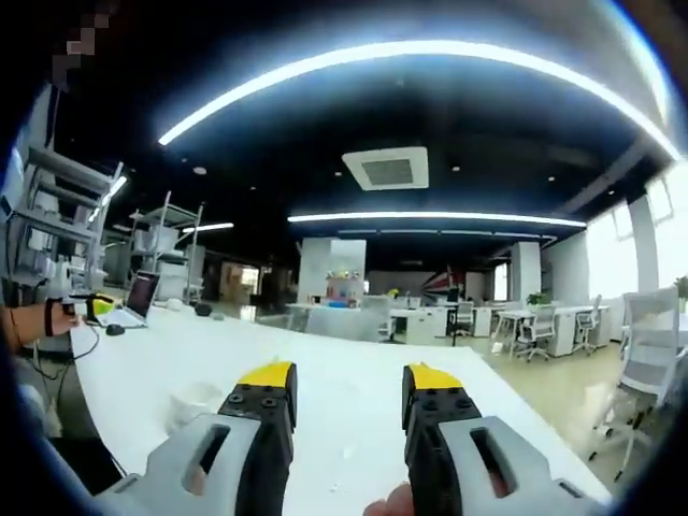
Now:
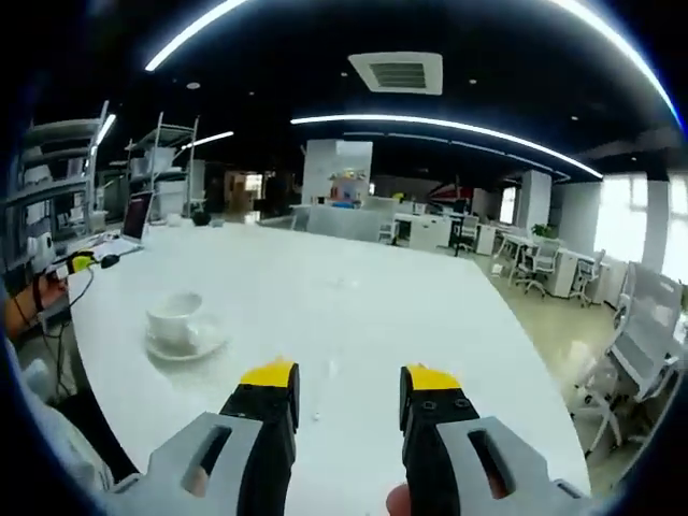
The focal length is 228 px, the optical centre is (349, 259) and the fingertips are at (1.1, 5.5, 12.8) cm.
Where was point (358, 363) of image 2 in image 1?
[367, 446]
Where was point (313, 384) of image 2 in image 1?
[329, 463]
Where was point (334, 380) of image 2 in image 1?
[346, 461]
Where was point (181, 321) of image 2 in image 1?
[192, 407]
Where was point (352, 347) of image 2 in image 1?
[359, 434]
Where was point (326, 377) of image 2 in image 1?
[339, 459]
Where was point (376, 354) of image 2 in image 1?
[381, 435]
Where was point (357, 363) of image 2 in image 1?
[366, 446]
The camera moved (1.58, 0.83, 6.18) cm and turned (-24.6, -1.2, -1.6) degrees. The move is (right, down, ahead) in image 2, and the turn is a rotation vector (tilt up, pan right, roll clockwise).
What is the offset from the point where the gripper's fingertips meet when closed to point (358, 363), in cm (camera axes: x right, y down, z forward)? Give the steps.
In image 1: (367, 446)
Lens distortion: too large to triangulate
Depth by eye ≈ 31.2 cm
Right of the camera ≈ 1.4 cm
Down from the camera ≈ 15.4 cm
From the fingertips = (right, down, depth) - fingertips = (1.4, 15.4, 31.2) - (1.1, 5.5, 12.8) = (0.3, 9.9, 18.4) cm
Between the fingers? no
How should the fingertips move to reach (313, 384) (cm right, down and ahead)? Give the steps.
In image 1: (329, 463)
Lens distortion: too large to triangulate
Depth by eye ≈ 26.2 cm
Right of the camera ≈ -4.7 cm
Down from the camera ≈ 16.2 cm
From the fingertips = (right, down, depth) - fingertips = (-4.7, 16.2, 26.2) - (1.1, 5.5, 12.8) = (-5.8, 10.7, 13.4) cm
Between the fingers? no
